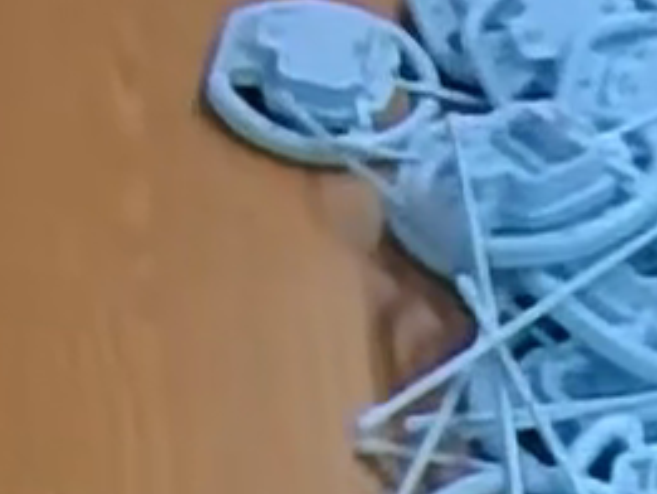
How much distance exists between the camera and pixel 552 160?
75.2 cm

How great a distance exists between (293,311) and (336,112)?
10.7 cm

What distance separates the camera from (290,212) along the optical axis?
820 millimetres

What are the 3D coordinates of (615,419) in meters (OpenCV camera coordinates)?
(0.104, 0.063, 0.714)

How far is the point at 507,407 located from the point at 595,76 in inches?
7.37

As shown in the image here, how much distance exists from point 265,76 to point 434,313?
128mm

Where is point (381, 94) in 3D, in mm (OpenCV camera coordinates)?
(23, -66, 853)

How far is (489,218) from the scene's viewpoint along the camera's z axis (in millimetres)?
746

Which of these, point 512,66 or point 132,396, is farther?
point 512,66

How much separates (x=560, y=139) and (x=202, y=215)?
0.156m

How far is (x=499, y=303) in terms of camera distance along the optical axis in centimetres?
73.8

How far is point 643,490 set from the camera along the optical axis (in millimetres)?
678

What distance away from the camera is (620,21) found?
33.53 inches

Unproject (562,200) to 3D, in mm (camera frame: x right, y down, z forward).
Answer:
(88, -18, 741)

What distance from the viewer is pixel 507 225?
744mm

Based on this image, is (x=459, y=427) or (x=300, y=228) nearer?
(x=459, y=427)

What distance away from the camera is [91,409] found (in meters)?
0.787

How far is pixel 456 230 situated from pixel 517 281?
3.3 cm

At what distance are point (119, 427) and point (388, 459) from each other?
4.72 inches

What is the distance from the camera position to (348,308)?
77.2cm
